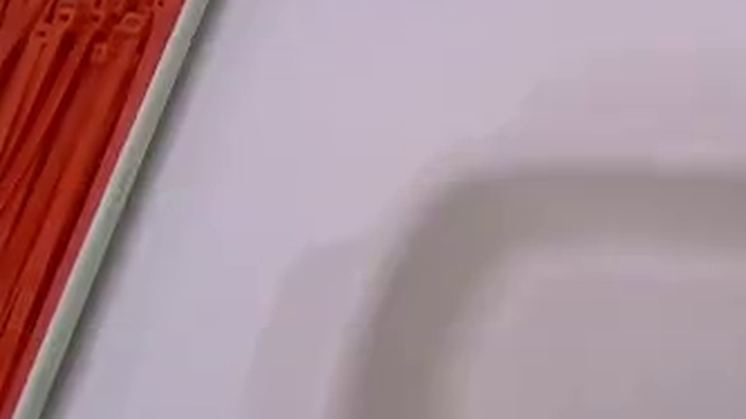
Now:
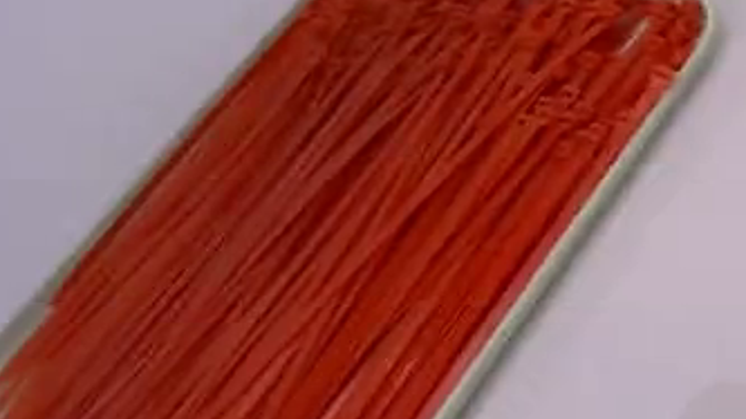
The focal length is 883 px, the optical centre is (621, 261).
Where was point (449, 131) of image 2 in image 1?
out of view
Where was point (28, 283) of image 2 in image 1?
out of view
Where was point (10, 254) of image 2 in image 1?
out of view
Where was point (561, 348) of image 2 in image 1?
[159, 267]
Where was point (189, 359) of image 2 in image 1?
out of view
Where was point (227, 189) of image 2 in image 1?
out of view
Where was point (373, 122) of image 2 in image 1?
out of view
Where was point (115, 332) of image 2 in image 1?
out of view
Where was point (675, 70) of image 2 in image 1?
out of view
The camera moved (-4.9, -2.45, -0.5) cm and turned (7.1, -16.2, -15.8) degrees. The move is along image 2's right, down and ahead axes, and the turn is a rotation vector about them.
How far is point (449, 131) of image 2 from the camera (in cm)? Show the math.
Match in image 1: out of view, so can't triangulate
Depth: about 41.2 cm
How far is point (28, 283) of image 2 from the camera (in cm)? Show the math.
Match in image 1: out of view, so can't triangulate
Depth: about 47.8 cm
